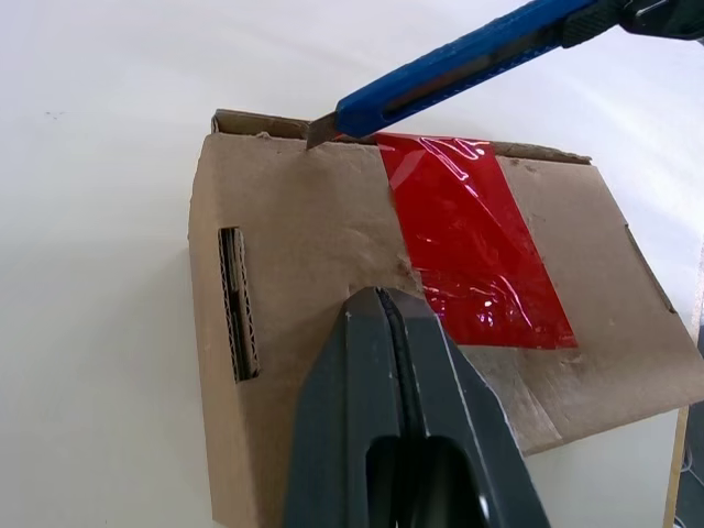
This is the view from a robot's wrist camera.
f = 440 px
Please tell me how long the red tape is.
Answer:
around 6.6 cm
